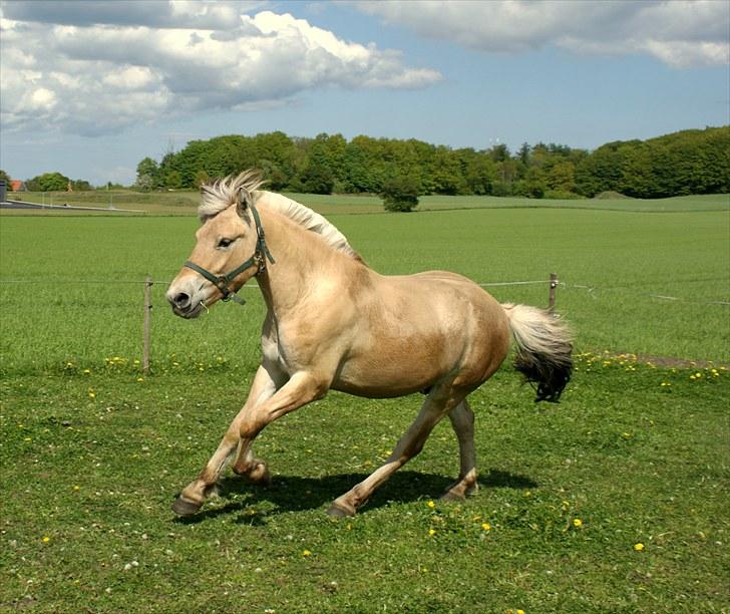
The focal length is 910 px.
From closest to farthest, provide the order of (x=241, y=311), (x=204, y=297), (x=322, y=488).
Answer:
(x=204, y=297)
(x=322, y=488)
(x=241, y=311)

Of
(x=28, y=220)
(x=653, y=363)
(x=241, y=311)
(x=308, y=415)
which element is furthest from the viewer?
(x=28, y=220)

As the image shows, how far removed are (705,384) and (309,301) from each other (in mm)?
9343

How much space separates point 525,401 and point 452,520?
18.4 ft

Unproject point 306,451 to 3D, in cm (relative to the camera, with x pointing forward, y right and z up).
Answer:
(972, -62, -154)

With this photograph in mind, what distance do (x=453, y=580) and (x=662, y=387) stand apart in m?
8.76

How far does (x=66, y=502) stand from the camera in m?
7.58

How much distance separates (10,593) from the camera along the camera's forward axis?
569 cm

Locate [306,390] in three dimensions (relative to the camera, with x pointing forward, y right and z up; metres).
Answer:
(6.86, -0.44, -0.63)

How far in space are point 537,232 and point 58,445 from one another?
198 ft

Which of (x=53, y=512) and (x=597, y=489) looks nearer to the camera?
(x=53, y=512)

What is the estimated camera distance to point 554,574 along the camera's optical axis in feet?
21.0

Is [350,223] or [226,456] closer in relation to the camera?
[226,456]

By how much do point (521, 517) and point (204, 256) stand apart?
10.9ft

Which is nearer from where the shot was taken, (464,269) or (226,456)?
(226,456)

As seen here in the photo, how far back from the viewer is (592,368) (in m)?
15.1

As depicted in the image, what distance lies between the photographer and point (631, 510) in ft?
26.1

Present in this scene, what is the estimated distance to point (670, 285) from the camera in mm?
34219

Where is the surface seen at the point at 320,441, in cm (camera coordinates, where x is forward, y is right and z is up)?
(1017, -50, -150)

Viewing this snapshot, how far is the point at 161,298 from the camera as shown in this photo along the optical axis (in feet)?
81.3

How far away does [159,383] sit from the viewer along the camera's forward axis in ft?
43.0

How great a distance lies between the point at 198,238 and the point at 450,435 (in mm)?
5039

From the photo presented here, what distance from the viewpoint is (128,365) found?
14047 millimetres
